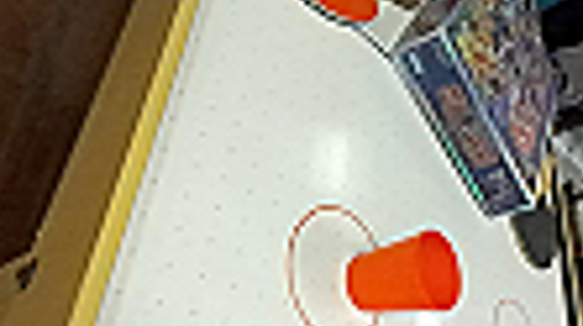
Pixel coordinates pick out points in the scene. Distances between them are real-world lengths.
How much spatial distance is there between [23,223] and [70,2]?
54.9cm

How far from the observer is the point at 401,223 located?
51.2cm

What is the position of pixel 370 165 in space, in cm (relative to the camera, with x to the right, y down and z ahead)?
(8.5, 0.3, 50.5)

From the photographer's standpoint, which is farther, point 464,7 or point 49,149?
point 49,149

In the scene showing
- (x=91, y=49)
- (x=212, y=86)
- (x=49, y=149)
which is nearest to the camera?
(x=212, y=86)

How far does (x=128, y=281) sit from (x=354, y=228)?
0.222 meters

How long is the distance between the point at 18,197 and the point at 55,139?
5.84 inches

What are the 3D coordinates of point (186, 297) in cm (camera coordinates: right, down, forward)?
(-7.0, 9.1, 32.6)

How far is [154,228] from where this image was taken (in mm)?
327

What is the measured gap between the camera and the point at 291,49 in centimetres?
47.7

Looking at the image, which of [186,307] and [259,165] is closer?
[186,307]

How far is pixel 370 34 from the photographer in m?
0.584

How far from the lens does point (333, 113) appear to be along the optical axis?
489 mm

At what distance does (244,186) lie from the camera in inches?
15.21

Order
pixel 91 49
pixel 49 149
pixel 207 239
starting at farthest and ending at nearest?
pixel 91 49 > pixel 49 149 > pixel 207 239

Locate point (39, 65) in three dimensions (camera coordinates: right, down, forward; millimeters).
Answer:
(-543, -209, 1127)

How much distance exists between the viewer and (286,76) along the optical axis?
0.458m

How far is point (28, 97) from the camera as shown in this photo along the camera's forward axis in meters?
1.088

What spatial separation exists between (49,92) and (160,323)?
95.7 cm

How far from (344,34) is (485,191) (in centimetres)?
28.8

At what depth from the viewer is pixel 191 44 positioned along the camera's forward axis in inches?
15.60

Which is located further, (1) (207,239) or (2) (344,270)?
(2) (344,270)

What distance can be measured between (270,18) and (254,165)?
0.516ft
